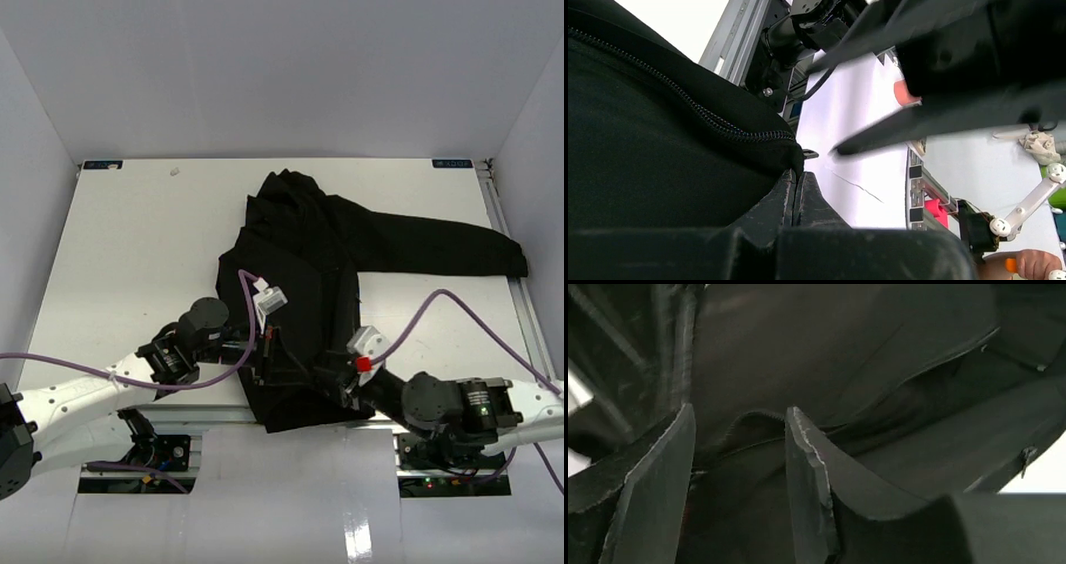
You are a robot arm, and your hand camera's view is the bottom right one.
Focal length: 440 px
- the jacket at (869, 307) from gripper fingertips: 25 cm
